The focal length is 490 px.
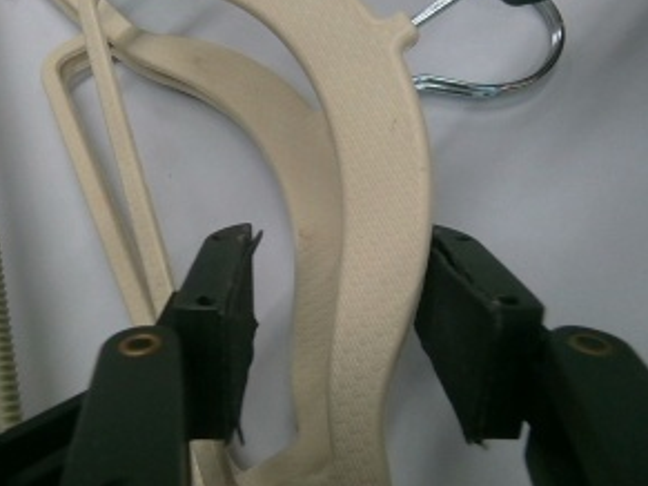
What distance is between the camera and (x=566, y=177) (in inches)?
5.40

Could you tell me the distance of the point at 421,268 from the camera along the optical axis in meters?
0.077

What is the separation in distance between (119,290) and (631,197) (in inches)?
5.60

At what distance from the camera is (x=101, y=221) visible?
0.141 metres

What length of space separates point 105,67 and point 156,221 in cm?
5.6

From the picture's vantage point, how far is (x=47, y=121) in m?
0.159

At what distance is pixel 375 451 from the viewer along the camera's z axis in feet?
0.248

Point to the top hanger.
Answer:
(372,137)

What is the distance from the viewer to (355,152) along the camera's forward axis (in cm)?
9.7

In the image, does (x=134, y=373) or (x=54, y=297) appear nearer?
(x=134, y=373)

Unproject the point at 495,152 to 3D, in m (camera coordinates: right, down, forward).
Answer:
(0.048, -0.026, 0.141)

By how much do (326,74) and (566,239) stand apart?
0.254 ft

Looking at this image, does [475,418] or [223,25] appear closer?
[475,418]

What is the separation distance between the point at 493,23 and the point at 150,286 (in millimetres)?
133

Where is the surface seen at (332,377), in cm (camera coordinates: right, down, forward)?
(0.1, 2.1, 7.7)

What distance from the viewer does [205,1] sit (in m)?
0.172

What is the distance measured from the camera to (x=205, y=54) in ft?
0.510

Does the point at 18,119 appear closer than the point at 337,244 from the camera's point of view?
No
